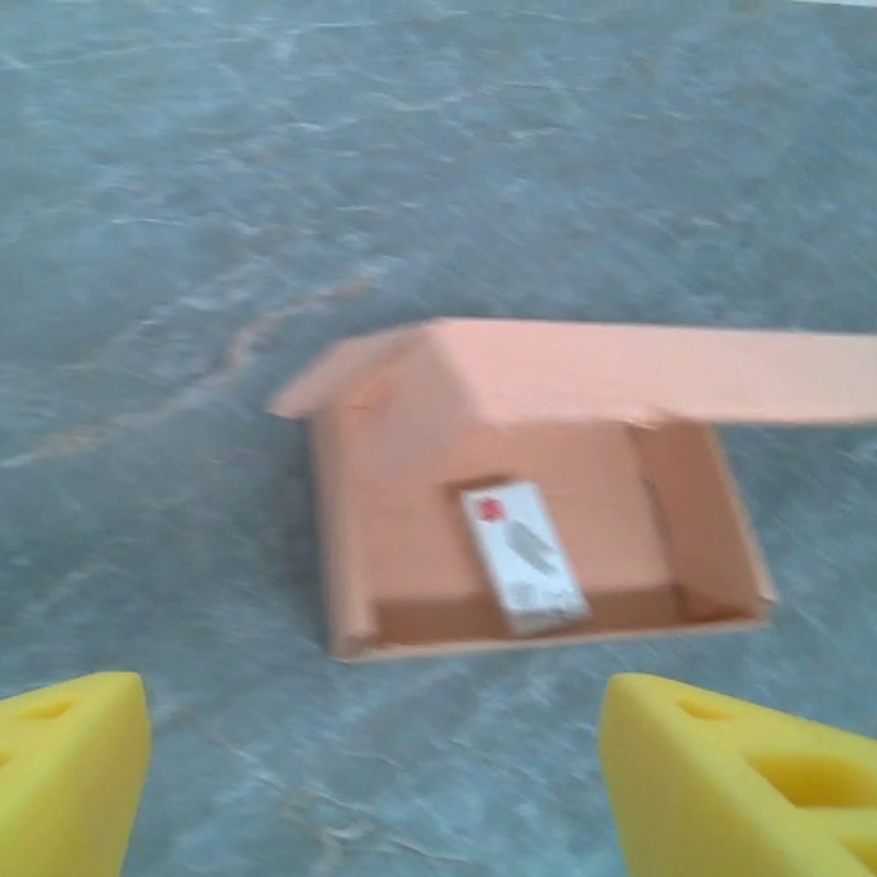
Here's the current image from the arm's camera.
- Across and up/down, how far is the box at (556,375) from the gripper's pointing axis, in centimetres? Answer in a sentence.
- Move 3.6 cm right and 2.1 cm up.
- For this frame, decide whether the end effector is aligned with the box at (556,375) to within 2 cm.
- No
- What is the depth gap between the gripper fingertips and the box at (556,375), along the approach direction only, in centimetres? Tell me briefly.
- About 6.5 cm.
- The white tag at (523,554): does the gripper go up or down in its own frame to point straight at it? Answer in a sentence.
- Move the gripper down.
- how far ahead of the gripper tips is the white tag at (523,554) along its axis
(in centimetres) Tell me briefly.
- 15.1 cm in the pointing direction.
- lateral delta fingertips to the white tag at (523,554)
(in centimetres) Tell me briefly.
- Maybe 5.5 cm right.
